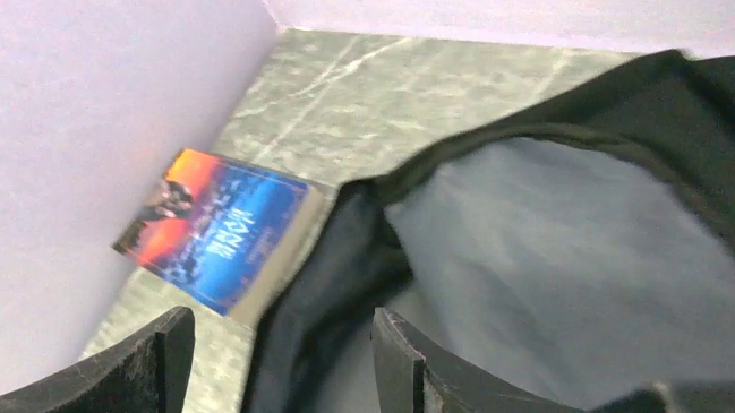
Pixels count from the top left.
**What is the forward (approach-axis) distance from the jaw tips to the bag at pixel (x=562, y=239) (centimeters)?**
8.8

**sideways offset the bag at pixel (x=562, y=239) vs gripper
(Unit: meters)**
right by 0.138

